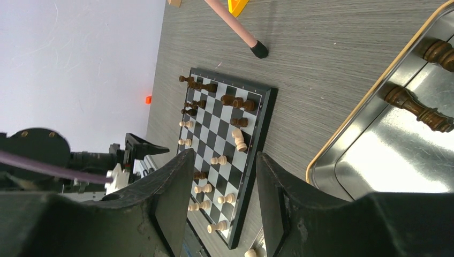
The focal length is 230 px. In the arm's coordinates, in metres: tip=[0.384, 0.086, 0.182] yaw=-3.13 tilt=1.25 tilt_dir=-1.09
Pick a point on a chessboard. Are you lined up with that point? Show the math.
Chessboard: pixel (216, 115)
Spot straight below the gripper: (351, 156)
Gap right in the image ≈ -0.246 m
Gap up in the image ≈ 0.082 m
Image right, in the arm's axes = (cos(yaw), sin(yaw)) = (cos(-3.13), sin(-3.13)) = (-1.000, -0.012)
Image up, in the arm's axes = (-sin(yaw), cos(yaw)) = (0.012, -1.000)
Move = gap right × image right + gap up × image up = -0.246 × (-1.000, -0.012) + 0.082 × (0.012, -1.000) = (0.247, -0.079) m
Goal = tip + move = (0.384, 0.086) + (0.247, -0.079) = (0.631, 0.007) m
Distance to move = √(0.247² + (-0.079)²) = 0.259 m
Lined up (within 0.02 m)? 0.259 ≥ 0.02, so no
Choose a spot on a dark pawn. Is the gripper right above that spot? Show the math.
Dark pawn: pixel (241, 122)
Spot straight below the gripper: (351, 156)
Gap right in the image ≈ -0.158 m
Gap up in the image ≈ 0.055 m
Image right, in the arm's axes = (cos(yaw), sin(yaw)) = (cos(-3.13), sin(-3.13)) = (-1.000, -0.012)
Image up, in the arm's axes = (-sin(yaw), cos(yaw)) = (0.012, -1.000)
Move = gap right × image right + gap up × image up = -0.158 × (-1.000, -0.012) + 0.055 × (0.012, -1.000) = (0.159, -0.053) m
Goal = tip + move = (0.384, 0.086) + (0.159, -0.053) = (0.543, 0.033) m
Distance to move = √(0.159² + (-0.053)²) = 0.168 m
Lined up (within 0.02 m)? 0.168 ≥ 0.02, so no
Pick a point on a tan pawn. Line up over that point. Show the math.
Tan pawn: pixel (219, 227)
Spot straight below the gripper: (351, 156)
Gap right in the image ≈ -0.226 m
Gap up in the image ≈ -0.120 m
Image right, in the arm's axes = (cos(yaw), sin(yaw)) = (cos(-3.13), sin(-3.13)) = (-1.000, -0.012)
Image up, in the arm's axes = (-sin(yaw), cos(yaw)) = (0.012, -1.000)
Move = gap right × image right + gap up × image up = -0.226 × (-1.000, -0.012) + (-0.120) × (0.012, -1.000) = (0.225, 0.123) m
Goal = tip + move = (0.384, 0.086) + (0.225, 0.123) = (0.609, 0.209) m
Distance to move = √(0.225² + 0.123²) = 0.256 m
Lined up before moving (within 0.02 m)? 0.256 ≥ 0.02, so no
